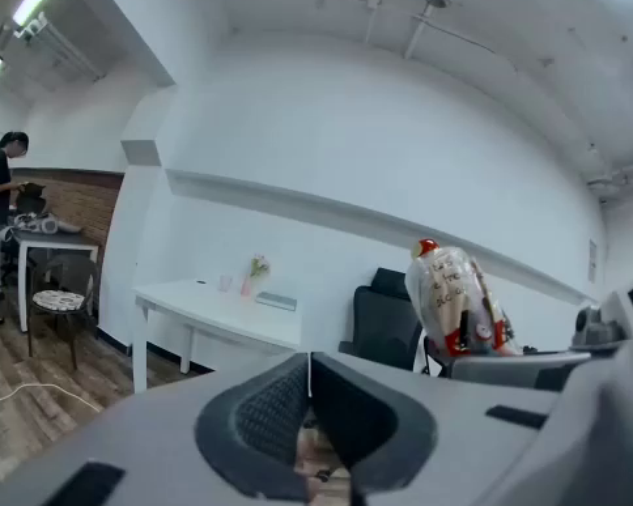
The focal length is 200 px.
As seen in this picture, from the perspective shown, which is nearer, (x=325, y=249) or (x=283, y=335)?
(x=283, y=335)

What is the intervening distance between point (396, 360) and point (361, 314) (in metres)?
0.381

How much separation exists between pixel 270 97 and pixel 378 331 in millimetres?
1784

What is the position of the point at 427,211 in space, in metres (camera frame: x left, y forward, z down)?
(-0.733, 1.208, -0.275)

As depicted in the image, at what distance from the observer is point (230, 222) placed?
51.64 inches

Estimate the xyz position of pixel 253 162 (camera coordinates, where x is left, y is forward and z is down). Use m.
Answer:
(0.407, 1.173, -0.589)

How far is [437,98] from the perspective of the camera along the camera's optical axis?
125.1cm

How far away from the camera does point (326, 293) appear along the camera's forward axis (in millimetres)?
1316

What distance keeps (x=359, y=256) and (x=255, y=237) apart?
0.722 m

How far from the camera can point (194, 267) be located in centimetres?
129.1

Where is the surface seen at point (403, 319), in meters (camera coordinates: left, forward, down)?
(-0.567, 1.199, 0.433)

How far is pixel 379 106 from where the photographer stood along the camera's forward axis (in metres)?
1.222

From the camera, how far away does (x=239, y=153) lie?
117.2 cm

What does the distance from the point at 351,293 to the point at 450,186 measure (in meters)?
1.040

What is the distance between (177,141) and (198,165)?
32.0 centimetres

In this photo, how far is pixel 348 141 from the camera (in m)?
1.201

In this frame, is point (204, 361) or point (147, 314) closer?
point (147, 314)

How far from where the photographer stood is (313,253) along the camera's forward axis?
132.2 centimetres

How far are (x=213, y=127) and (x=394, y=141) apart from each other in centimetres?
128.3

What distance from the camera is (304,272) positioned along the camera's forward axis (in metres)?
1.316
